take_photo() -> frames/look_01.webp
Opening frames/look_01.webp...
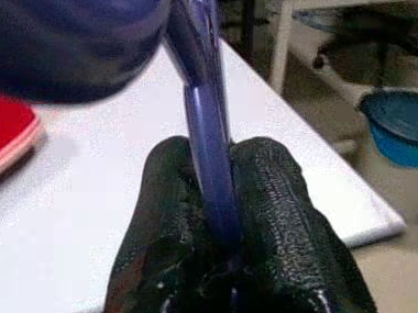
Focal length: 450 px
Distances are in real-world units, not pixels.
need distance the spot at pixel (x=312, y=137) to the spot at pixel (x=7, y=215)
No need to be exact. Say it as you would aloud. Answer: twenty-four centimetres
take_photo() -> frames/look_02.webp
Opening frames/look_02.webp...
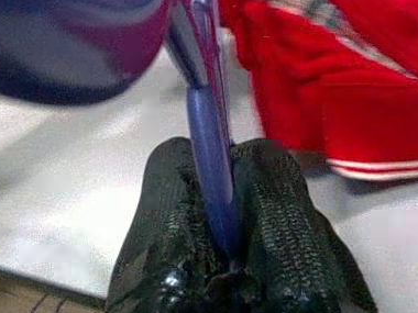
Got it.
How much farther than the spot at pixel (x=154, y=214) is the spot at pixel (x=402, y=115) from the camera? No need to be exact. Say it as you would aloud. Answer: sixteen centimetres
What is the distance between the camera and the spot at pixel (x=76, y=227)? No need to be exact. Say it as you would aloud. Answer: twenty-eight centimetres
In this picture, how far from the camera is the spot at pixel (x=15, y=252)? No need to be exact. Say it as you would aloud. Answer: twenty-seven centimetres
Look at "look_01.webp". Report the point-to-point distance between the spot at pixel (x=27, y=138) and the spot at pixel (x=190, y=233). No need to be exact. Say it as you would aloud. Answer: thirty centimetres
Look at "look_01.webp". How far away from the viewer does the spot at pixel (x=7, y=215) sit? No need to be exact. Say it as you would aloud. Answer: twenty-nine centimetres
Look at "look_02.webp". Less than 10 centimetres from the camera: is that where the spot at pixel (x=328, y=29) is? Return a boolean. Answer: false
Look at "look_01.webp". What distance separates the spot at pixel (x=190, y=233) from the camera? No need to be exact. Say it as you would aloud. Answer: seven centimetres
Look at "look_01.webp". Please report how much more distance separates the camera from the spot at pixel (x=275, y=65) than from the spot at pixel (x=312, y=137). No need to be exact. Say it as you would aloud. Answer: sixty-seven centimetres
